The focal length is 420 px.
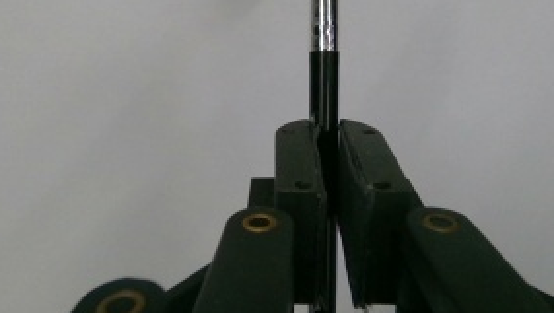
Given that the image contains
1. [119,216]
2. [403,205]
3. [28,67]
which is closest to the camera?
[403,205]

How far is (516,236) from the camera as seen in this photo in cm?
17.2

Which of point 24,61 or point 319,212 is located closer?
point 319,212

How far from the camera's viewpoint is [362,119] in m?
0.195

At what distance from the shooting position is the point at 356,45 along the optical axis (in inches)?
8.14

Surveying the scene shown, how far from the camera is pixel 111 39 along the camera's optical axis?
22.4 cm

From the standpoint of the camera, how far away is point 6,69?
22.6 cm

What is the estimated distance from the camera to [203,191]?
19.4 centimetres

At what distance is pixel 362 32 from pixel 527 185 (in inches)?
4.05

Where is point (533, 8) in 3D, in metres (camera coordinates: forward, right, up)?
(0.201, 0.127, 0.073)

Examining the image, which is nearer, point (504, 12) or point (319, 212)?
point (319, 212)

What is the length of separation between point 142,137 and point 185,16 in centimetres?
7.0

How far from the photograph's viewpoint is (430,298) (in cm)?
6.2

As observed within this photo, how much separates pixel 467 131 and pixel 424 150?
2.1 centimetres

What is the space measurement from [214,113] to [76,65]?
83 mm

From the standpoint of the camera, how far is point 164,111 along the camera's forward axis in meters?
0.208

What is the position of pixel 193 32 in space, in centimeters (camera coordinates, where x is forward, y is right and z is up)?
(22.0, -4.4, 6.6)
